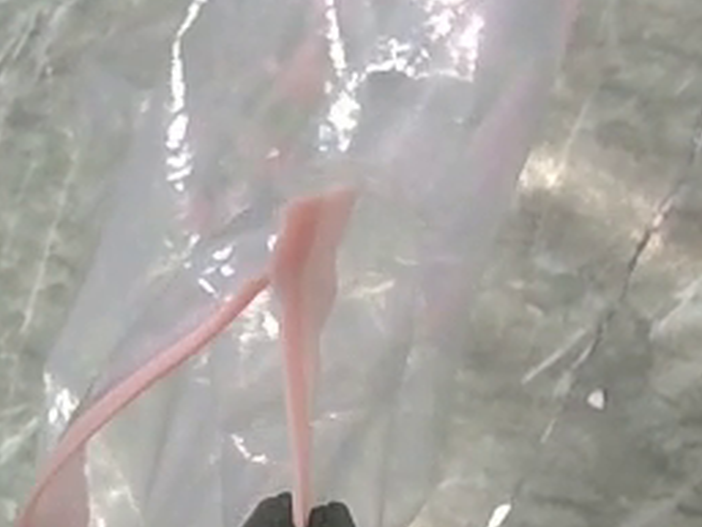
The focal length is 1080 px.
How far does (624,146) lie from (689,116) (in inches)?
0.79

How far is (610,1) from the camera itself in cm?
33.3

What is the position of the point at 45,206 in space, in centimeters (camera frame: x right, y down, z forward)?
(-12.4, -2.3, 43.8)

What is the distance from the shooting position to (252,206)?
15.20 inches

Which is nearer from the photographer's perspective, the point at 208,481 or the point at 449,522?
the point at 449,522

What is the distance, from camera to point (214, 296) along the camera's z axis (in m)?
0.387

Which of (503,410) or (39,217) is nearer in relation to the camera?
(503,410)

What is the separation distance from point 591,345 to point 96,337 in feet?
0.637

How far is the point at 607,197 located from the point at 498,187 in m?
0.035

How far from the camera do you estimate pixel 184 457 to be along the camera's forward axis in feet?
1.253

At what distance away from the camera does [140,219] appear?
1.346 feet

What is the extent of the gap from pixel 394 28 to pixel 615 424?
5.90 inches

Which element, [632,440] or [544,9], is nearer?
[632,440]

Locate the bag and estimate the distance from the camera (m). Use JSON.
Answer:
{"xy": [372, 72], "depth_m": 0.367}

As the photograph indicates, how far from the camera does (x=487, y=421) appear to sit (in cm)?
32.9

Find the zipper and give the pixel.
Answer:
[315, 288]

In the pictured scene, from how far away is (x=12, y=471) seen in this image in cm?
42.6

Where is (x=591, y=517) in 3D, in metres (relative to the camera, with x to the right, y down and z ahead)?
(0.070, 0.074, 0.308)

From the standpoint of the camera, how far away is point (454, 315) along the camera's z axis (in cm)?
34.0
